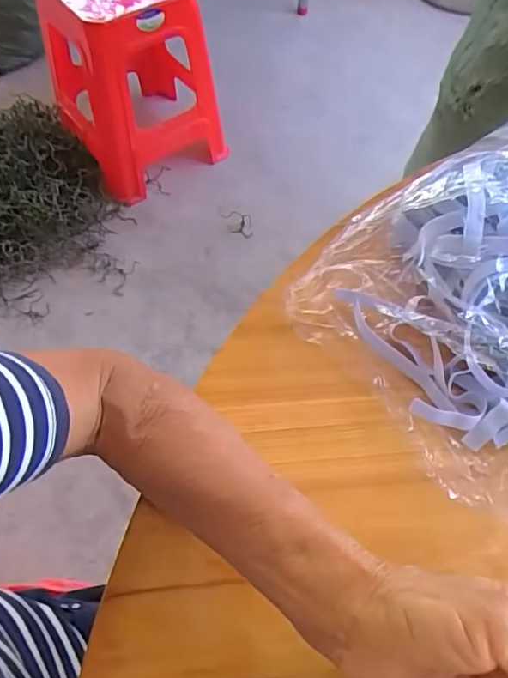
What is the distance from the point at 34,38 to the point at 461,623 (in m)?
2.12

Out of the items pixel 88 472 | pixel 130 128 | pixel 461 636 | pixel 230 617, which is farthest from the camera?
pixel 130 128

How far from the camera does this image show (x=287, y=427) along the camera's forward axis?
1.212 feet

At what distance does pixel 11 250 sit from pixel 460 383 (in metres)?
1.25

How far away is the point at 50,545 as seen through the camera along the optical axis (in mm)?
1012

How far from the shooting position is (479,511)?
33.5 centimetres

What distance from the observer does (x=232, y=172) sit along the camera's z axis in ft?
5.01

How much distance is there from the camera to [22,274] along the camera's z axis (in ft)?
4.45

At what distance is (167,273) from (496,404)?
3.819 feet

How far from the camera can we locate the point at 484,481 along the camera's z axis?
0.35 m

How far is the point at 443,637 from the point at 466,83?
673mm

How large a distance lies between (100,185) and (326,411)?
131.8cm

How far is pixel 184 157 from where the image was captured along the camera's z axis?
5.064 ft

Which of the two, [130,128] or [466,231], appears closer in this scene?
[466,231]

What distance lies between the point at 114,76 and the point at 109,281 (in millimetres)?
542

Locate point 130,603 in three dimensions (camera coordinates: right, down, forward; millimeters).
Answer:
(-72, 154, 311)

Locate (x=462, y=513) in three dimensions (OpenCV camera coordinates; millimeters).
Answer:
(134, 112, 337)

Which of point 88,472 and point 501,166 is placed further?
point 88,472

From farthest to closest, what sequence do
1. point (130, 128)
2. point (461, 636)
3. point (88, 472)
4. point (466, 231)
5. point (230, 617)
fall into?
point (130, 128)
point (88, 472)
point (466, 231)
point (230, 617)
point (461, 636)

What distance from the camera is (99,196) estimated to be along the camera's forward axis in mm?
1495

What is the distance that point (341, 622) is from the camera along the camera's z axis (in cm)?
22.0

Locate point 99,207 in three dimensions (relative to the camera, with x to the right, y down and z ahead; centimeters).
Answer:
(-42.7, -36.4, 148.0)

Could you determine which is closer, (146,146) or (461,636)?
(461,636)
